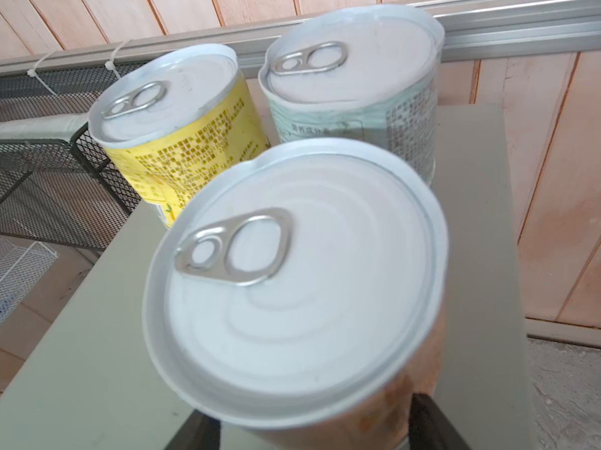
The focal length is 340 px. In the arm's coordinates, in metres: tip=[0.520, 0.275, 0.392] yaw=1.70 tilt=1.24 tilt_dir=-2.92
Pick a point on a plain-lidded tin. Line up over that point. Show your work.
Plain-lidded tin: at (294, 319)
Going straight down, the gripper lands at: (306, 415)
Gap right in the image ≈ 0.007 m, ignoring height (the point only appears left of the landing spot because of the viewpoint)
Gap up in the image ≈ 0.007 m
Image right, in the arm's axes = (cos(yaw), sin(yaw)) = (cos(1.70), sin(1.70)) = (-0.129, 0.992)
Image up, in the arm's axes = (-sin(yaw), cos(yaw)) = (-0.992, -0.129)
Move = gap right × image right + gap up × image up = 0.007 × (-0.129, 0.992) + 0.007 × (-0.992, -0.129) = (-0.008, 0.006) m
Target = tip + move = (0.520, 0.275) + (-0.008, 0.006) = (0.512, 0.281) m
Length of the move = √((-0.008)² + 0.006²) = 0.010 m
Lined up to begin with (within 0.02 m)? 0.010 < 0.02, so yes
